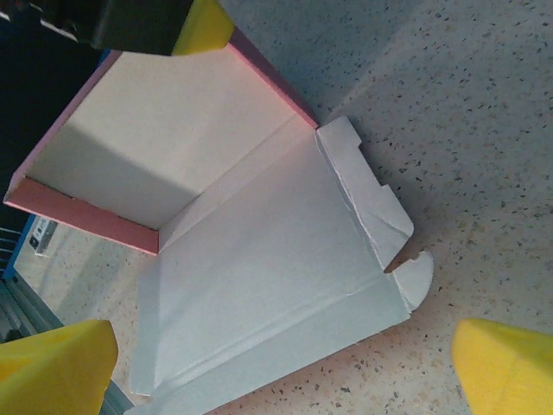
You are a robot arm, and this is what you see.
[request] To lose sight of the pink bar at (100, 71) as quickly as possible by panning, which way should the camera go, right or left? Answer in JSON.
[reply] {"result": "right"}
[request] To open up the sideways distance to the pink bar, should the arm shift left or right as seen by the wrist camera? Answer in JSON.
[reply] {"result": "right"}
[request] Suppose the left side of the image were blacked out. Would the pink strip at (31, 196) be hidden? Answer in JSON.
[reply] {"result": "yes"}
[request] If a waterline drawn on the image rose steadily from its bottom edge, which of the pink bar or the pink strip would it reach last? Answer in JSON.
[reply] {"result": "the pink bar"}
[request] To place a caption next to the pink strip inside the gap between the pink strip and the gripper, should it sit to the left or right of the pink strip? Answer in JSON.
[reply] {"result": "right"}
